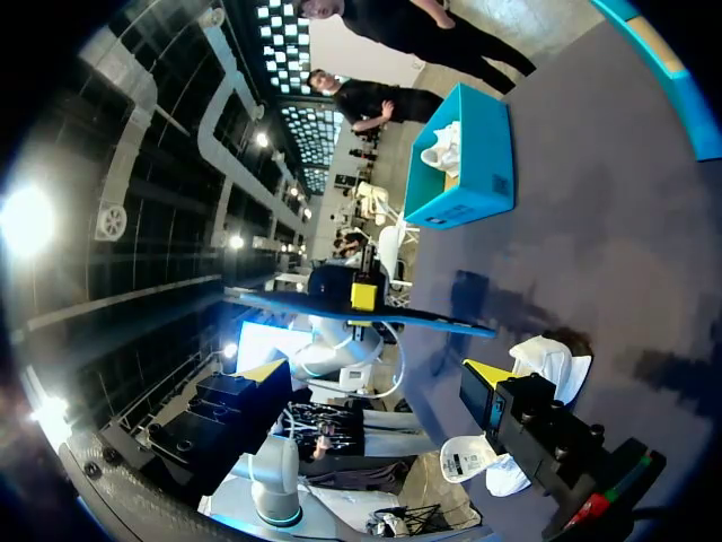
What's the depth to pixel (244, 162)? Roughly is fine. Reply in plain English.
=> It's about 5.1 metres away.
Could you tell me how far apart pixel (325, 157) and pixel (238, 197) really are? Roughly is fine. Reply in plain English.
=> Just about 3.1 metres.
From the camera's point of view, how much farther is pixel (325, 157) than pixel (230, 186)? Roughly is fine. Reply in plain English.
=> Estimated 2.0 metres.
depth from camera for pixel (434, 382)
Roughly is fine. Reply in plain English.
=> It's roughly 0.7 metres from the lens.
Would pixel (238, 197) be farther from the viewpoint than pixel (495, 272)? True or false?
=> true
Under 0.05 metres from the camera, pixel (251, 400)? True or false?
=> false
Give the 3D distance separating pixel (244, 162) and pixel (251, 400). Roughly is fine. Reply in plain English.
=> Just about 6.9 metres.
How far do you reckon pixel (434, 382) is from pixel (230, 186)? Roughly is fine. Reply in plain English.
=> It comes to 6.3 metres.
